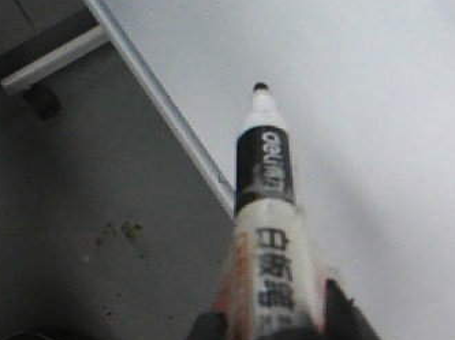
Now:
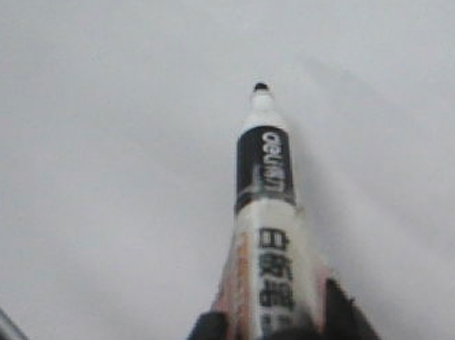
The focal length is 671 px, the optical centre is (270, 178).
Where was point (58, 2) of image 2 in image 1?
out of view
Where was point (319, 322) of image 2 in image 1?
on the gripper
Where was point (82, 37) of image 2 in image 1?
out of view
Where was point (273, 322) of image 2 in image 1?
on the gripper
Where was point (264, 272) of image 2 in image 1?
moved
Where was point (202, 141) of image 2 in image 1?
out of view
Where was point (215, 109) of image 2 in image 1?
out of view
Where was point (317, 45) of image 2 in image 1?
out of view
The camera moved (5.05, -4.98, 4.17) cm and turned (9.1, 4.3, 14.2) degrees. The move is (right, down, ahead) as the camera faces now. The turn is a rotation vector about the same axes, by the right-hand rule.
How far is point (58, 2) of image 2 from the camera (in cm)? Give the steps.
In image 1: out of view, so can't triangulate
Depth by eye ≈ 28.6 cm
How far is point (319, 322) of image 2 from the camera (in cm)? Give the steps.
In image 1: it moves with the camera, so can't triangulate
Depth by eye ≈ 11.5 cm
